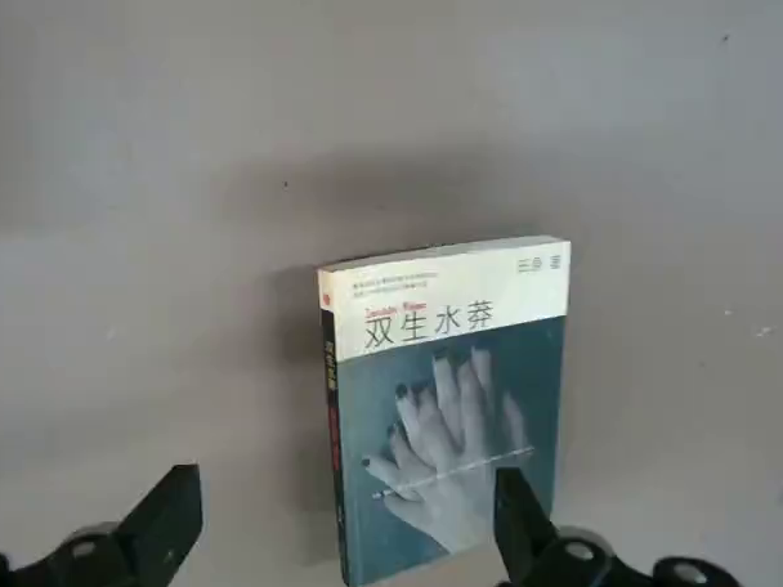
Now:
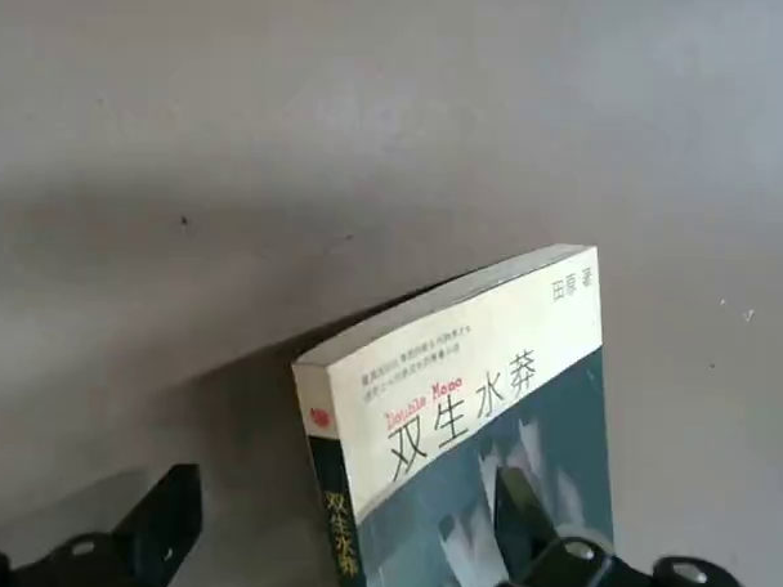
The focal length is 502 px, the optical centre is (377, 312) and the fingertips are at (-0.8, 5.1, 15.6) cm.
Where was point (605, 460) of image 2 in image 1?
[556, 402]
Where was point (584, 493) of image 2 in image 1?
[527, 417]
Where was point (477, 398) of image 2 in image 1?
[437, 319]
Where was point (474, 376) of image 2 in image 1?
[436, 305]
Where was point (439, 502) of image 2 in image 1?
[397, 374]
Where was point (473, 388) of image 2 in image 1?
[434, 312]
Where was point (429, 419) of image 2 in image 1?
[397, 321]
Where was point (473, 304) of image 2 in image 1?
[443, 260]
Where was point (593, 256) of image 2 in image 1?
[564, 248]
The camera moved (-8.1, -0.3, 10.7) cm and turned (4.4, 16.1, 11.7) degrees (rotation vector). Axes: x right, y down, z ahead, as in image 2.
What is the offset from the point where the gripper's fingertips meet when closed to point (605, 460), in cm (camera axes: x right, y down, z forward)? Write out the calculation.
Same point in image 1: (556, 402)
Lens distortion: small
Corrected for the turn = (556, 402) rotated by (-4.4, -16.1, -11.7) degrees = (428, 413)
Disparity in x = 428 - 605 = -177 px
Pixels from centre = 428 - 377 = 51 px
Depth = (focal length * move right - pixels from centre * move ahead) / disparity = (502 * (-8.1) - 51 * 10.7) / (-177) = (-4066.2 - 545.7) / (-177) = -4611.9 / (-177) = 26.1 cm
Right of the camera: about 12.0 cm
Down from the camera: about 7.8 cm
From the fingertips = (right, down, depth) - fingertips = (12.0, 7.8, 26.1) - (-0.8, 5.1, 15.6) = (12.8, 2.7, 10.5) cm
Would the fingertips close on that exact spot? no
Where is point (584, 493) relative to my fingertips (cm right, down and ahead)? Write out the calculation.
Same point in image 1: (527, 417)
Lens distortion: small
Corrected for the turn = (527, 417) rotated by (-4.4, -16.1, -11.7) degrees = (405, 434)
Disparity in x = 405 - 584 = -179 px
Pixels from centre = 405 - 377 = 28 px
Depth = (focal length * move right - pixels from centre * move ahead) / disparity = (502 * (-8.1) - 28 * 10.7) / (-179) = (-4066.2 - 299.6) / (-179) = -4365.8 / (-179) = 24.4 cm
Right of the camera: about 10.2 cm
Down from the camera: about 8.9 cm
From the fingertips = (right, down, depth) - fingertips = (10.2, 8.9, 24.4) - (-0.8, 5.1, 15.6) = (11.0, 3.8, 8.8) cm
Would the fingertips close on that exact spot? no
